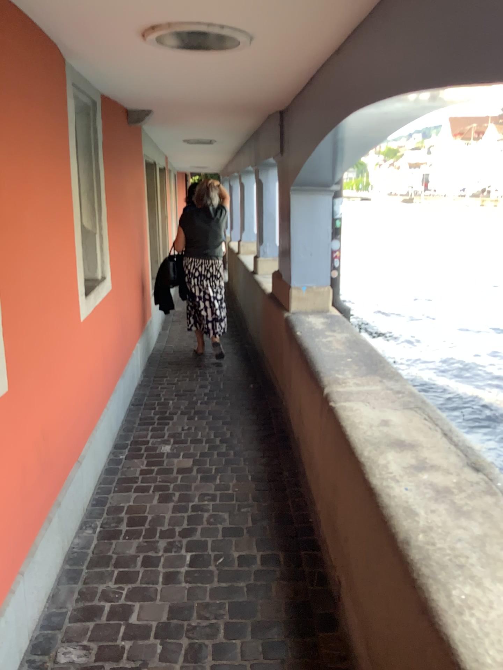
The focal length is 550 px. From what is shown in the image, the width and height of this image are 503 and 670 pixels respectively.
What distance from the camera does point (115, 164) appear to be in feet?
11.3

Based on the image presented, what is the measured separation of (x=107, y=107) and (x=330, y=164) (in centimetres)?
133

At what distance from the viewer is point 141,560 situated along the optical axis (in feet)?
7.38

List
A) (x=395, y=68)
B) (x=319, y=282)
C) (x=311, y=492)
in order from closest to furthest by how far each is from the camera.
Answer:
(x=395, y=68), (x=311, y=492), (x=319, y=282)

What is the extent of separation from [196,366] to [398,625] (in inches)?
143

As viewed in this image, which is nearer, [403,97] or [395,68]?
[395,68]

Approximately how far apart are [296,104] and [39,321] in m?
1.95

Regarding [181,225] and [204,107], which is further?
[181,225]

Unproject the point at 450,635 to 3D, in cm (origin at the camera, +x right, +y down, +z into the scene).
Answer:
(39, 60, 106)

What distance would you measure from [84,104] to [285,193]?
4.79ft

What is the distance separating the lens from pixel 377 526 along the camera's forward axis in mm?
1500

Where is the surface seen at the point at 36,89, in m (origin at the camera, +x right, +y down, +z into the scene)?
(-0.73, -0.81, 1.86)

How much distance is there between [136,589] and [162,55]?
6.88 feet

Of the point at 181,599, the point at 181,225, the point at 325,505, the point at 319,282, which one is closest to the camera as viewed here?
the point at 181,599

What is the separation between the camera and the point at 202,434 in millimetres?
3463

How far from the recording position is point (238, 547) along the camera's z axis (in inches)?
92.2

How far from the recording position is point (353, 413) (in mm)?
2105

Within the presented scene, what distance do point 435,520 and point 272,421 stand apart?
2.29 metres

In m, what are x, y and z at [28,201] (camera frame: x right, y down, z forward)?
(-0.74, -0.42, 1.82)

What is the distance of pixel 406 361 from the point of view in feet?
8.96

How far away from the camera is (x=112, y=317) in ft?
11.4

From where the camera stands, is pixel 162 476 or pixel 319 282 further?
pixel 319 282

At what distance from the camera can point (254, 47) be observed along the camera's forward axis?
2098 millimetres
